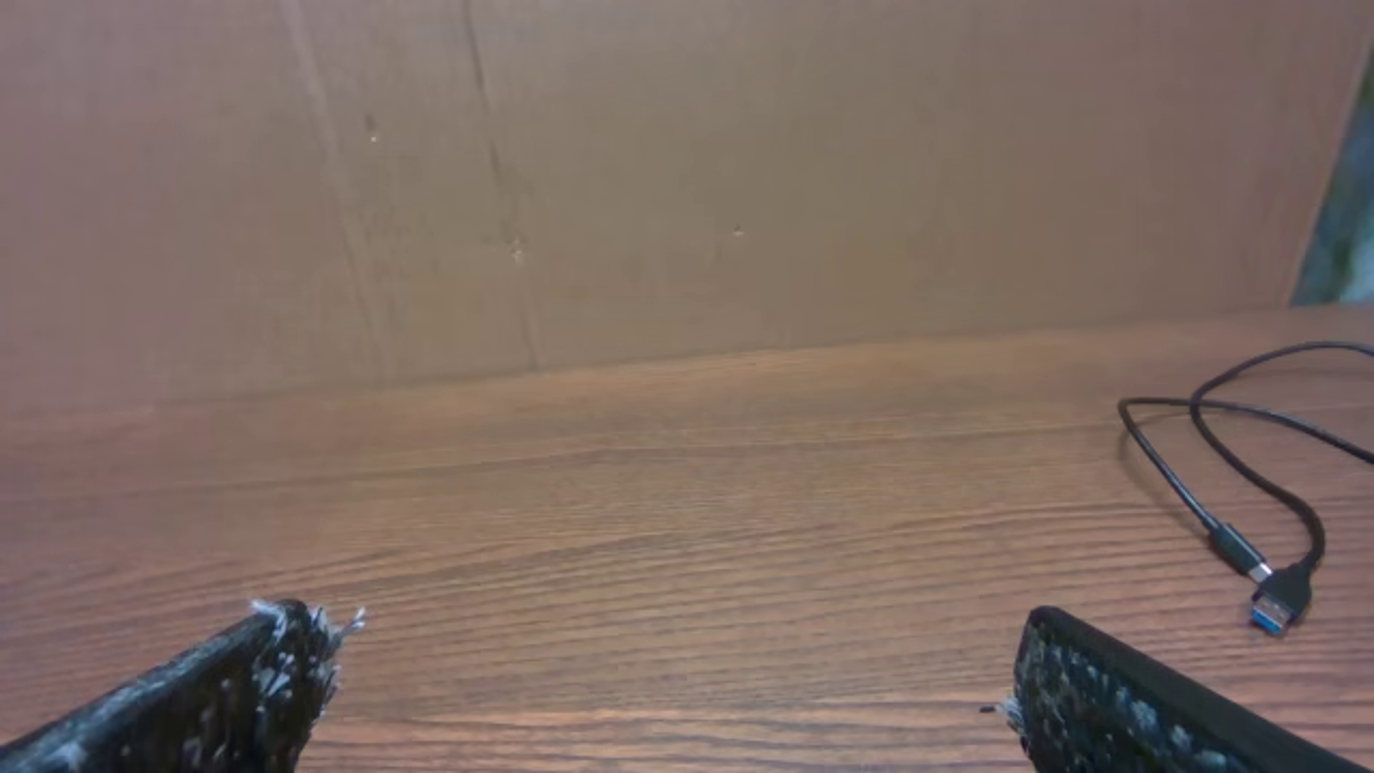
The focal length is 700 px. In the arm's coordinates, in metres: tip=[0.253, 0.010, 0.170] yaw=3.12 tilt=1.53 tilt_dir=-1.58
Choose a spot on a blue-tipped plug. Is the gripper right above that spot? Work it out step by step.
Blue-tipped plug: pixel (1282, 595)
Spot straight below the gripper: below the picture
Gap right in the picture ≈ 0.248 m
Gap up in the picture ≈ 0.164 m
Picture right, in the arm's axes = (cos(yaw), sin(yaw)) = (cos(3.12), sin(3.12)) = (-1.000, 0.022)
Picture up, in the arm's axes = (-sin(yaw), cos(yaw)) = (-0.022, -1.000)
Move = gap right · picture right + gap up · picture up = 0.248 · (-1.000, 0.022) + 0.164 · (-0.022, -1.000) = (-0.252, -0.159) m
Target = tip + move = (0.253, 0.010) + (-0.252, -0.159) = (0.001, -0.149) m
Length of the move = √((-0.252)² + (-0.159)²) = 0.298 m
Lined up (within 0.02 m)? 0.298 ≥ 0.02, so no
